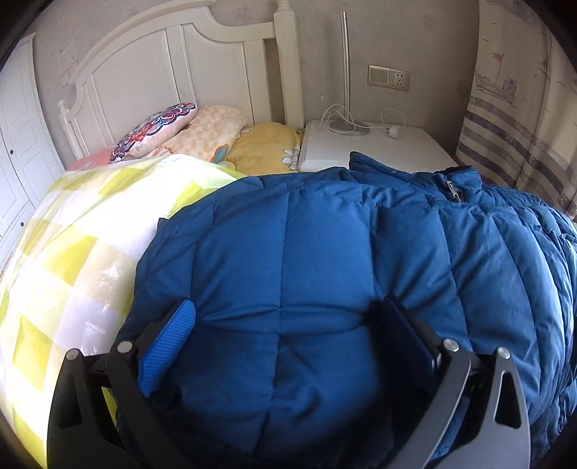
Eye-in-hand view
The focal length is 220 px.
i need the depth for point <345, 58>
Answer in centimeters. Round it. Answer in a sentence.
It's 60 cm away.
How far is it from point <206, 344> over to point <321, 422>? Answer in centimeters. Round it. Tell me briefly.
Best guess: 6 cm.
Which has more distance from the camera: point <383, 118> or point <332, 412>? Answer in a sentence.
Point <383, 118> sits farther back.
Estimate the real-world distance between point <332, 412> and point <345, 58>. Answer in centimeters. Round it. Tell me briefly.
Just about 93 cm.
